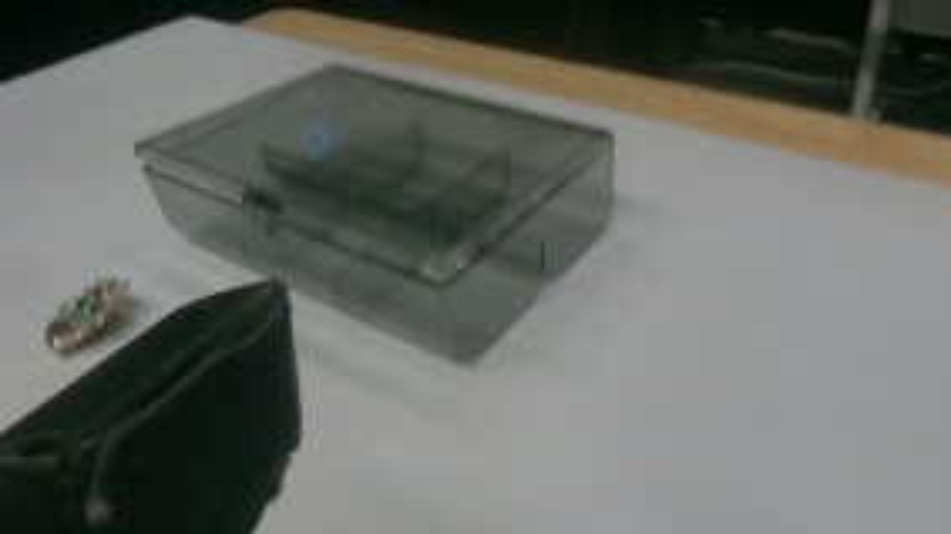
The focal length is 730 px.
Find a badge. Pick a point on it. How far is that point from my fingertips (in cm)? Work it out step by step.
Where the fingertips would meet: pixel (634, 310), depth ≈ 11.2 cm
Badge: pixel (85, 314), depth ≈ 29.9 cm
Forward = object depth − fingertip depth = 29.9 − 11.2 = 18.7 cm
Right of the fingertips ≈ -21.1 cm
Down from the fingertips ≈ 1.2 cm
Distance = √(forward² + right² + down²) = √(18.7² + (-21.1)² + 1.2²) = 28.2 cm
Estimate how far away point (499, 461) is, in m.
0.25
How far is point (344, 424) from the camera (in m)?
0.26
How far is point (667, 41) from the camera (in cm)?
191.5
